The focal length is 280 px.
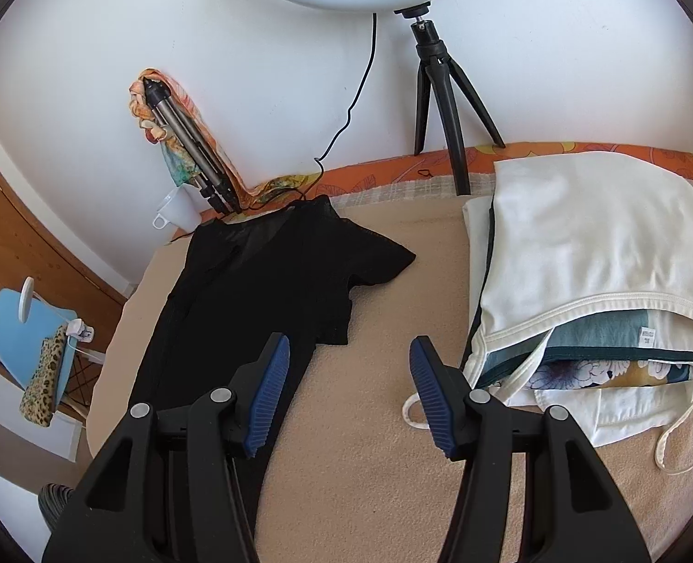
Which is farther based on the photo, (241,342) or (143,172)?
(143,172)

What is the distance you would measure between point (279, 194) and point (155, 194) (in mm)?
416

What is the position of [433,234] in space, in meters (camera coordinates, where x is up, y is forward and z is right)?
(0.045, 0.264, 0.085)

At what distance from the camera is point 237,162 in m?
0.452

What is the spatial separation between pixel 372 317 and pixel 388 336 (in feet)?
0.082

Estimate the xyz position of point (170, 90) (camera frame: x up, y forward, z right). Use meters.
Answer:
(0.296, 0.306, -0.279)

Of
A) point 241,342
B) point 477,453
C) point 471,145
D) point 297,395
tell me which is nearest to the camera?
point 477,453

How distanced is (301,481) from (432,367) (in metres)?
0.172

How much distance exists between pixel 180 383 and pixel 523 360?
0.351m

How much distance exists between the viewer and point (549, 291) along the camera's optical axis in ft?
0.434

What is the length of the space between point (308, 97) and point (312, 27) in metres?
0.106

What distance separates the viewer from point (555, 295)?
13.0cm

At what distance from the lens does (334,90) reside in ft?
1.034

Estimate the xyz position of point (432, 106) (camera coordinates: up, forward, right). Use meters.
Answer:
(0.218, 0.297, 0.108)

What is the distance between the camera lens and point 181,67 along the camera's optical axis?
293 mm

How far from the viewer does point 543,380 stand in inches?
5.10

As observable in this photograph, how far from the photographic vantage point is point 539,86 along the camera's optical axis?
8.94 inches

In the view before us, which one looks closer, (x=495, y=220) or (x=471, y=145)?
(x=495, y=220)

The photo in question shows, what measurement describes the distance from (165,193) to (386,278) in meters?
0.622

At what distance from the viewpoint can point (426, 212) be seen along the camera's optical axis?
28.4 cm

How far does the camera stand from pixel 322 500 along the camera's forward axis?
167 mm

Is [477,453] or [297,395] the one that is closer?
[477,453]

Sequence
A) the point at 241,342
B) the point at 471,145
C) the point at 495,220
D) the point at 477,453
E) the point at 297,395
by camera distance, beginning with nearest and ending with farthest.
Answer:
the point at 477,453 → the point at 495,220 → the point at 297,395 → the point at 241,342 → the point at 471,145
